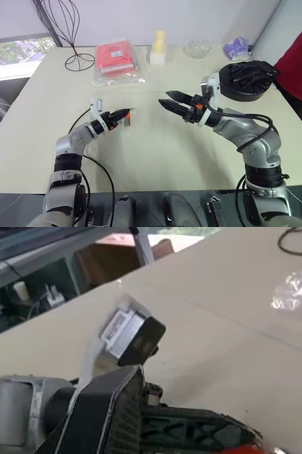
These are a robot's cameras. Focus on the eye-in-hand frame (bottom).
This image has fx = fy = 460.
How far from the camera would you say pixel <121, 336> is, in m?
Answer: 0.278
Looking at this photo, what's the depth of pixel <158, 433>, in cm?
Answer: 27.2
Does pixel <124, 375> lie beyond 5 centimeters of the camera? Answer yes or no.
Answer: yes
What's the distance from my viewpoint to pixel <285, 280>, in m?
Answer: 0.524
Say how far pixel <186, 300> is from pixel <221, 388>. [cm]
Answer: 22.1
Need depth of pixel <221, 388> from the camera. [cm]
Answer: 39.8
